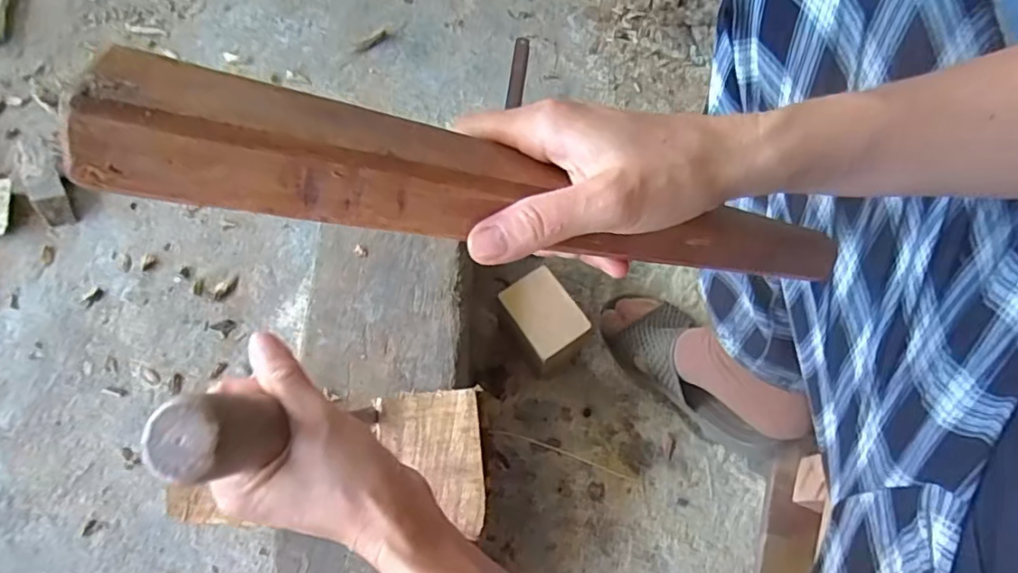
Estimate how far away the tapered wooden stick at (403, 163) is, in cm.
26.8
